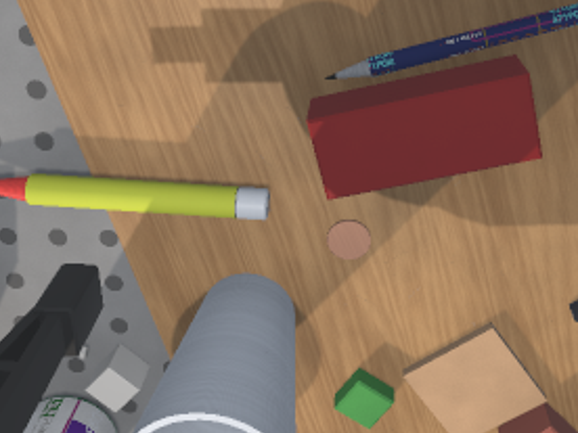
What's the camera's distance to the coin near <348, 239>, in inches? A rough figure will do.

Its depth is about 15 in.

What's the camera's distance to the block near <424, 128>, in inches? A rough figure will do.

Its depth is about 12 in.

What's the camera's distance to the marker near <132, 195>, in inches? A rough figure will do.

Its depth is about 14 in.

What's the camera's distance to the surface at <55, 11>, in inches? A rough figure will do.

Its depth is about 13 in.

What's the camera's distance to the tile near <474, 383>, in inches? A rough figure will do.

Its depth is about 16 in.

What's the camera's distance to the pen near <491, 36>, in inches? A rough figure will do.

Its depth is about 12 in.

